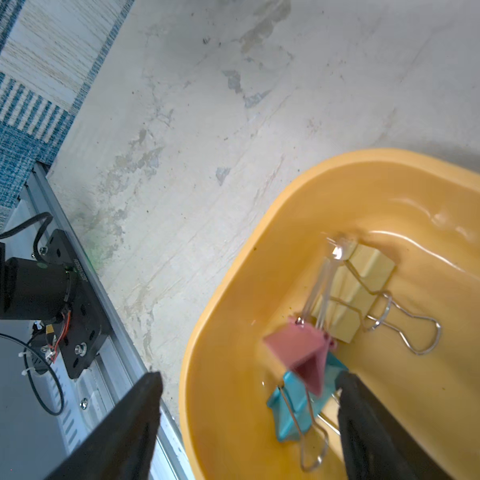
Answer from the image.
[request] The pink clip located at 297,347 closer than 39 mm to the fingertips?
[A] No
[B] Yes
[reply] A
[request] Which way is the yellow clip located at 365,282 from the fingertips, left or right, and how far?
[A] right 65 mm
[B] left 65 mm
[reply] A
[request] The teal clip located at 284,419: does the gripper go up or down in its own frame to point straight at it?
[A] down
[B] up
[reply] A
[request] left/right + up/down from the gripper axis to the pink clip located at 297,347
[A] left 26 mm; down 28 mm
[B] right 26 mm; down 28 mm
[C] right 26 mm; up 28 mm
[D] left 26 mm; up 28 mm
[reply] B
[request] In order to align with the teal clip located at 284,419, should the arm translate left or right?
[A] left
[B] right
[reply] B
